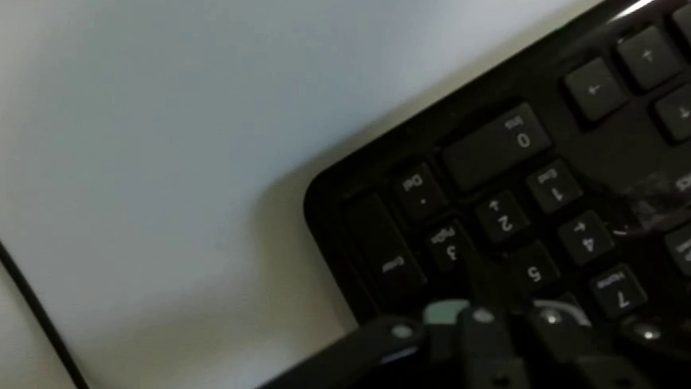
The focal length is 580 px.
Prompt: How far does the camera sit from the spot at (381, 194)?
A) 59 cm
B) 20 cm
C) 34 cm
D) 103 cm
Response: B) 20 cm

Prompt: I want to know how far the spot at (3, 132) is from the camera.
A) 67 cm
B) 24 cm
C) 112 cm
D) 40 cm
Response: B) 24 cm

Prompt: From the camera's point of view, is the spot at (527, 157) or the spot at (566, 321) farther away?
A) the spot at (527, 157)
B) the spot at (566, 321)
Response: A) the spot at (527, 157)

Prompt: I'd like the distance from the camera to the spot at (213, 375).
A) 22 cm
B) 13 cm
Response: A) 22 cm

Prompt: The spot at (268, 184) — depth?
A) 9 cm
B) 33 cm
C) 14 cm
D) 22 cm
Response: D) 22 cm

